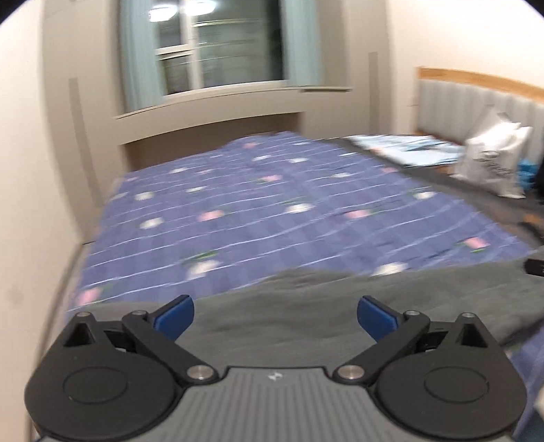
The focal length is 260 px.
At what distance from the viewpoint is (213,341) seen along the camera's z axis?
275 mm

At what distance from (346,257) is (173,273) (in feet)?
1.03

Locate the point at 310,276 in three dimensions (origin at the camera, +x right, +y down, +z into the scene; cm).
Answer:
(5.3, 7.6, 34.2)

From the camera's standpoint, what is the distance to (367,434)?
3.5cm

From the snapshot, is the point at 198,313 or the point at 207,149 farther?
the point at 207,149

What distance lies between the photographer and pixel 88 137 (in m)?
1.35

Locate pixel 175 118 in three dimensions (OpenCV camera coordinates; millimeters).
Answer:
(-651, -692, 1553)

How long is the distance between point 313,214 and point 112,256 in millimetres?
473

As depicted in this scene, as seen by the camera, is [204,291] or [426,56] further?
[426,56]

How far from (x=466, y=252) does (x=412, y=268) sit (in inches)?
5.74

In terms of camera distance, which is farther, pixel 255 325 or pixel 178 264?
pixel 178 264

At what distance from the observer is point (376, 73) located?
74.71 inches

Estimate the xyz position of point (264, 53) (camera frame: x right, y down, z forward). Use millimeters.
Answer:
(-81, -1716, 2225)

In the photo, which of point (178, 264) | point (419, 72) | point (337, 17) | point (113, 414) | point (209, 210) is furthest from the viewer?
point (337, 17)

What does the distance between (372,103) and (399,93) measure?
32.8cm

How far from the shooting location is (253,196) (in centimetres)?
72.2

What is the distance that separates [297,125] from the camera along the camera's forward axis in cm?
194.1

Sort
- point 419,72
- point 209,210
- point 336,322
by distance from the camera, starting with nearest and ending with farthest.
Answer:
point 336,322 < point 209,210 < point 419,72

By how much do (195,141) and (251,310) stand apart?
1731 mm

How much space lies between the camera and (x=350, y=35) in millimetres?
1675

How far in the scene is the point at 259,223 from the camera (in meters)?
0.58

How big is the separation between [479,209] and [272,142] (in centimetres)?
96.8

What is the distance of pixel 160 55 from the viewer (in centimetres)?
179.3
